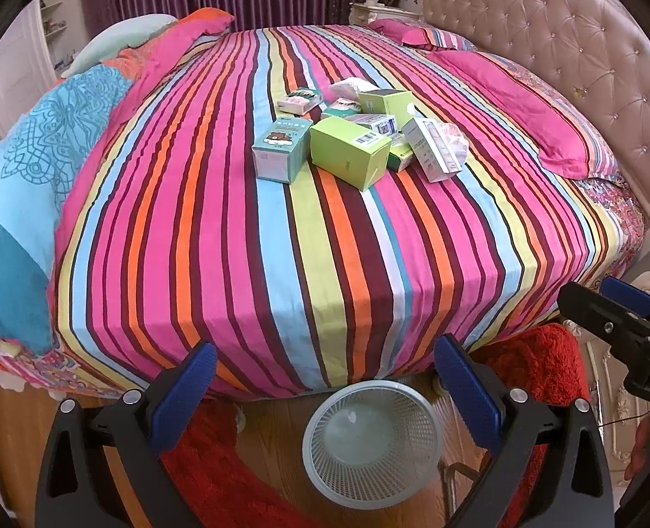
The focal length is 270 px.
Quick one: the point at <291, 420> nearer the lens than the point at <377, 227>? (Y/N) N
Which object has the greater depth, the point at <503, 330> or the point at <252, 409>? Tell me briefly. The point at <252, 409>, I'd say.
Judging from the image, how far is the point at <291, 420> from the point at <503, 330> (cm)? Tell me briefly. Roughly 53 centimetres in a straight line.
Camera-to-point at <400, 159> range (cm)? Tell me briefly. The camera is 31 centimetres from the point at <400, 159>.
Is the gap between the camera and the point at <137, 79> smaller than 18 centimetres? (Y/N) N
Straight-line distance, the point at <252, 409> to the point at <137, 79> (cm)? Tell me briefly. Estimated: 93 centimetres.
